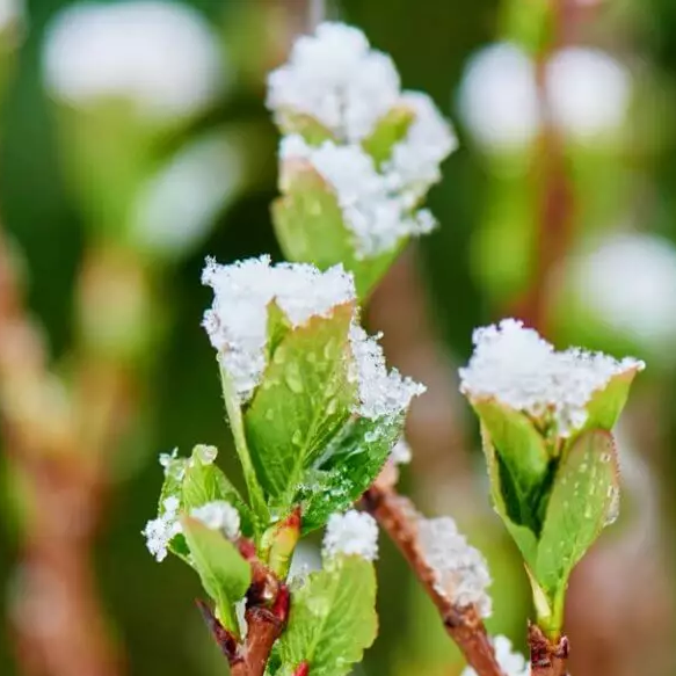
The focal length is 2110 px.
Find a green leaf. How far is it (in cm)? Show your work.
Location: (299, 404)
Opposite edges: (271, 511), (338, 306)
Span in pixels = √((338 - 271)² + (511 - 306)²) = 216 px
Real span ≈ 2.0 cm
Depth = focal length · real span / span in pixels = 2110 · 2.0 / 216 = 19.5 cm
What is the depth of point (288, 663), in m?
0.203
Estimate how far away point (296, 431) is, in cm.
19.5
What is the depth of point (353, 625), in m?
0.202
